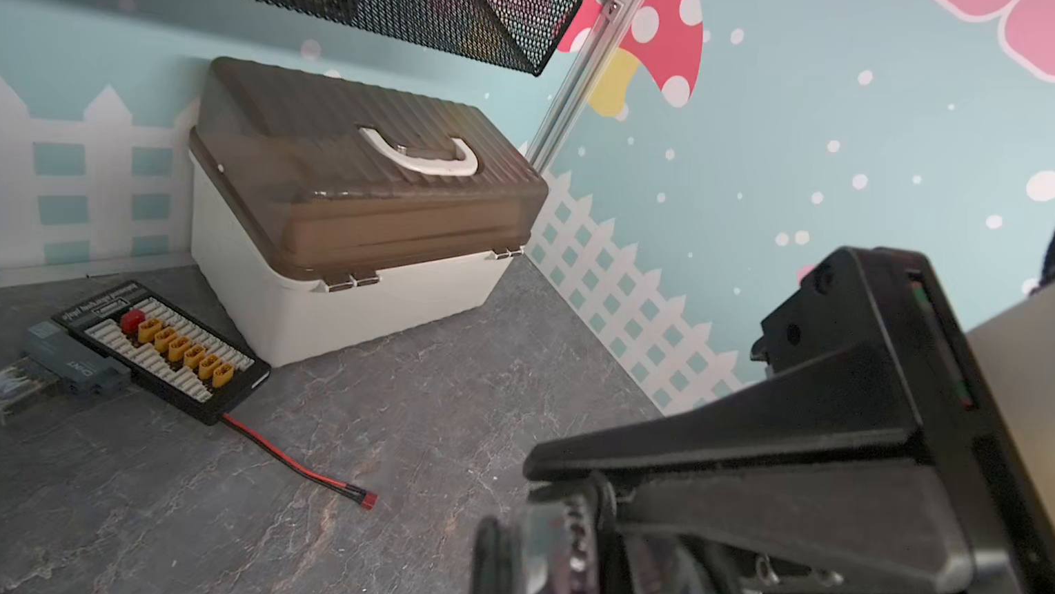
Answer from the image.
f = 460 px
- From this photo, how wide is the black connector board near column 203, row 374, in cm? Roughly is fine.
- Approx. 7 cm
